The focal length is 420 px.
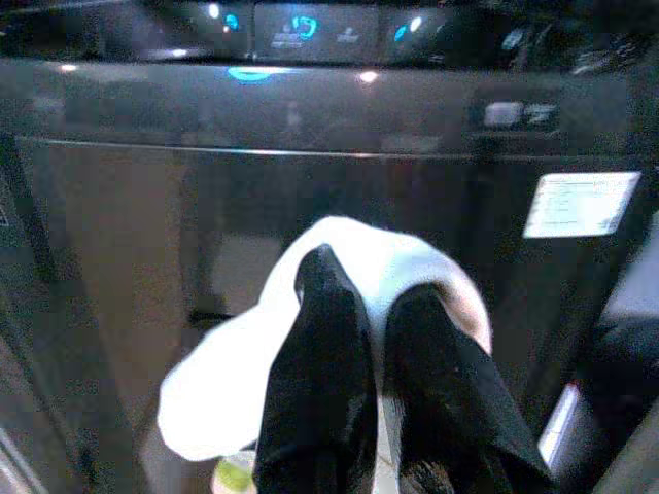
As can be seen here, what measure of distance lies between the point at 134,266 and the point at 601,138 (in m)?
0.33

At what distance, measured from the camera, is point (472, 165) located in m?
0.26

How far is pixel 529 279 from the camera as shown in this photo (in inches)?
12.39

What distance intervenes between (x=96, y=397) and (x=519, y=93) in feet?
1.44

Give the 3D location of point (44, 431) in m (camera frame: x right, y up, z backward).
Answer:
(-0.300, -0.200, -0.437)

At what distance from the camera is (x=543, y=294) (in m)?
0.33

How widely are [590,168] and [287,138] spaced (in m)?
0.20

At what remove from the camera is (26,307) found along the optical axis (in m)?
0.34

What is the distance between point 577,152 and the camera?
0.866 ft

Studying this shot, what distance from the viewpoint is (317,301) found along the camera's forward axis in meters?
0.07

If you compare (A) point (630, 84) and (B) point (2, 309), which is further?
(B) point (2, 309)

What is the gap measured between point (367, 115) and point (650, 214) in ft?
0.72

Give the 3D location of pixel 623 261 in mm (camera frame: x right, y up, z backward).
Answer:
(225, -15, -318)

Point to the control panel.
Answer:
[300, 25]

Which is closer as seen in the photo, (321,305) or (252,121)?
(321,305)

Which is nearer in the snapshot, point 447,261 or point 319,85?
point 447,261

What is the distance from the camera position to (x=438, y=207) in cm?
27.8

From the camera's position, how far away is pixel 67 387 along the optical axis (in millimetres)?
395
